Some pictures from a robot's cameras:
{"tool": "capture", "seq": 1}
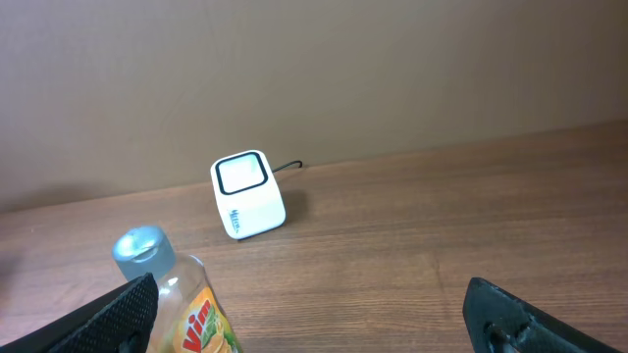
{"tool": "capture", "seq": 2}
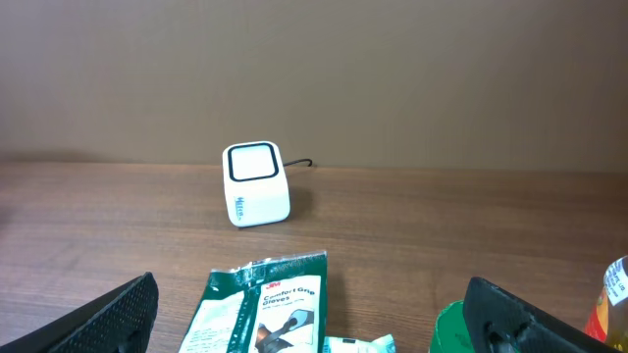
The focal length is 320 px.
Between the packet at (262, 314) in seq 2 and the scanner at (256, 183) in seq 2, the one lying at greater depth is the scanner.
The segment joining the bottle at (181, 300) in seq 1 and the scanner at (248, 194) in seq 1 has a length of 25.4 centimetres.
